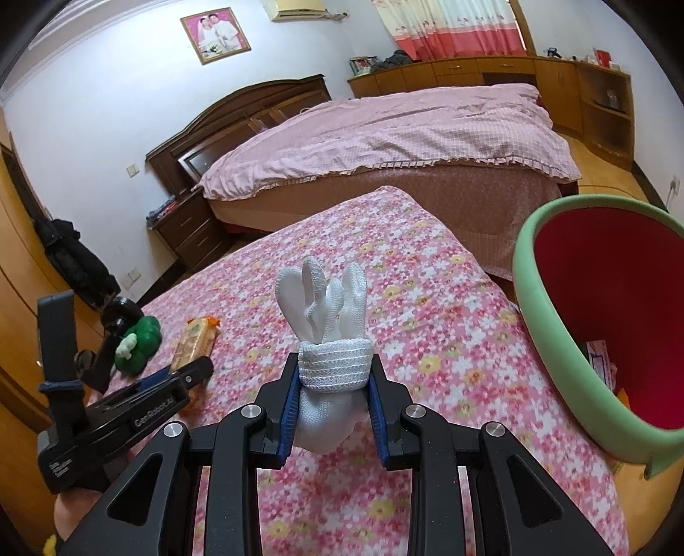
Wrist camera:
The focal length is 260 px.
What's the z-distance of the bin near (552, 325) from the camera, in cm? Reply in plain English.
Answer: Around 10.2 cm.
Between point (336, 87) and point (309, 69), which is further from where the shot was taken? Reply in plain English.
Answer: Farther: point (336, 87)
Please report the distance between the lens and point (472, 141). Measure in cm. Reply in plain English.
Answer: It's roughly 52.4 cm from the lens.
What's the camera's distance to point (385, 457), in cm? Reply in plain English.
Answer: Looks like 6.3 cm.
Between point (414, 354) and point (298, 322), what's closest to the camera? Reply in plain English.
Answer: Should be point (298, 322).
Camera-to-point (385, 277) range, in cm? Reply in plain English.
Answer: Roughly 20.9 cm from the viewpoint.
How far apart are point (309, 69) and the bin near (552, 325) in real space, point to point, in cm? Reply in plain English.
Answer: The distance is about 329.4 cm.
